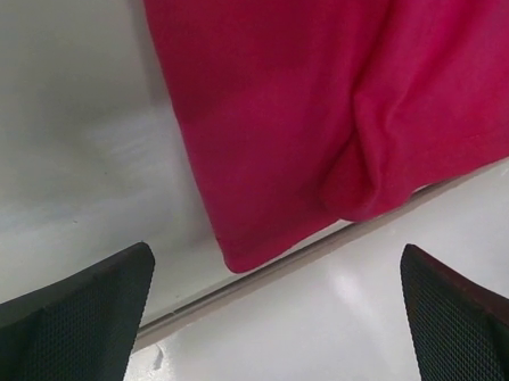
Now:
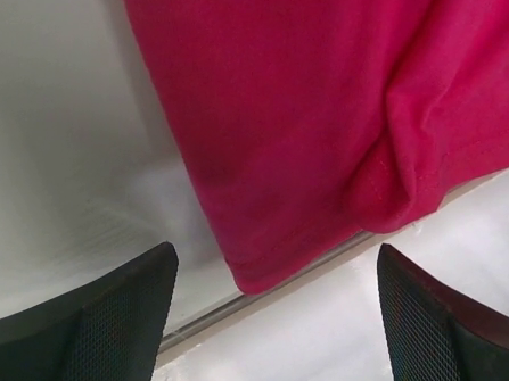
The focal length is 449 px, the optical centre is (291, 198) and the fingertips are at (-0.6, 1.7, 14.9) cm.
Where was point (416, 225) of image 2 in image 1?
[389, 224]
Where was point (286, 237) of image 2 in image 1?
[271, 220]
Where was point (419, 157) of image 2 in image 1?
[384, 156]
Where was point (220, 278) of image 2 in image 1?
[211, 261]
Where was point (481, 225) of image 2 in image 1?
[453, 231]
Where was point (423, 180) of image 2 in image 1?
[388, 174]
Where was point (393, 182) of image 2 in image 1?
[362, 174]
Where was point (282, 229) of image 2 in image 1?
[267, 212]
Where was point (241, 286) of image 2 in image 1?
[231, 264]
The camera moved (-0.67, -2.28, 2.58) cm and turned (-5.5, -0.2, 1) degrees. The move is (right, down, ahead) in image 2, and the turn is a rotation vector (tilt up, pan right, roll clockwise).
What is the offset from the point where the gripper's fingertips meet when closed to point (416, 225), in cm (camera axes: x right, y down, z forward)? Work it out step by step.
Same point in image 1: (389, 224)
Lens distortion: small
With the camera's turn undone = (389, 224) rotated by (5.5, 0.2, -1) degrees = (391, 179)
Disparity in y = 179 - 225 = -46 px
Pixels from centre = 179 - 198 = -19 px
Depth = (focal length × move down - pixels from centre × move ahead) / disparity = (449 × (-2.28) - (-19) × 2.58) / (-46) = (-1023.72 - (-49.02)) / (-46) = -974.7 / (-46) = 21.2 cm
Right of the camera = (x - centre x) × depth / focal length = (416 - 291) × 21.2 / 449 = 5.9 cm
Down from the camera = (y - centre y) × depth / focal length = (225 - 198) × 21.2 / 449 = 1.3 cm
Offset = (right, down, depth) - fingertips = (5.9, 1.3, 21.2) - (-0.6, 1.7, 14.9) = (6.5, -0.4, 6.3) cm
Between the fingers? no
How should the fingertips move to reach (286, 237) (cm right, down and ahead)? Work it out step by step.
Same point in image 1: (271, 220)
Lens distortion: small
With the camera's turn undone = (271, 220) rotated by (5.5, 0.2, -1) degrees = (273, 177)
Disparity in y = 177 - 237 = -60 px
Pixels from centre = 177 - 198 = -21 px
Depth = (focal length × move down - pixels from centre × move ahead) / disparity = (449 × (-2.28) - (-21) × 2.58) / (-60) = (-1023.72 - (-54.18)) / (-60) = -969.54 / (-60) = 16.2 cm
Right of the camera = (x - centre x) × depth / focal length = (286 - 291) × 16.2 / 449 = -0.2 cm
Down from the camera = (y - centre y) × depth / focal length = (237 - 198) × 16.2 / 449 = 1.4 cm
Offset = (right, down, depth) - fingertips = (-0.2, 1.4, 16.2) - (-0.6, 1.7, 14.9) = (0.4, -0.3, 1.3) cm
Between the fingers? maybe
